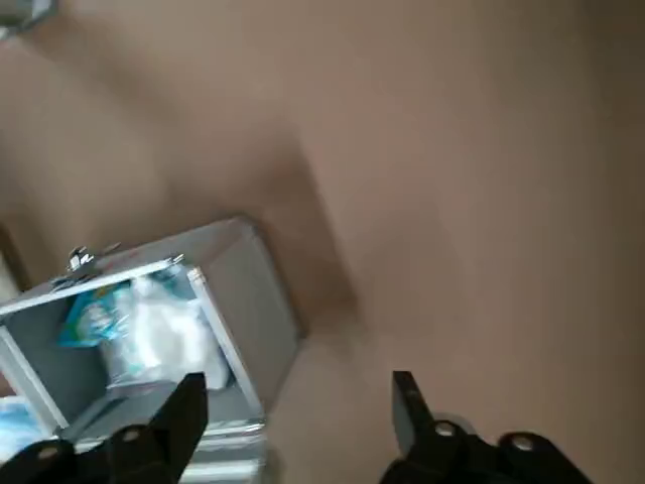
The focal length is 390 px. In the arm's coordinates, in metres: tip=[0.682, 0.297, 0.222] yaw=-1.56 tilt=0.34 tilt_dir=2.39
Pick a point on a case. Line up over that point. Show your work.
Case: at (234, 279)
Where the gripper would land: (372, 220)
Offset right in the image: about -0.094 m
Offset up in the image: about -0.027 m
Image right, in the arm's axes = (cos(yaw), sin(yaw)) = (cos(-1.56), sin(-1.56)) = (0.011, -1.000)
Image up, in the arm's axes = (-sin(yaw), cos(yaw)) = (1.000, 0.011)
Move = offset right * image right + offset up * image up = -0.094 * (0.011, -1.000) + (-0.027) * (1.000, 0.011) = (-0.028, 0.094) m
New position = tip + move = (0.682, 0.297) + (-0.028, 0.094) = (0.654, 0.391) m
Length of the move = sqrt((-0.028)^2 + 0.094^2) = 0.098 m
Lined up before the move (within 0.02 m)? 0.098 >= 0.02, so no
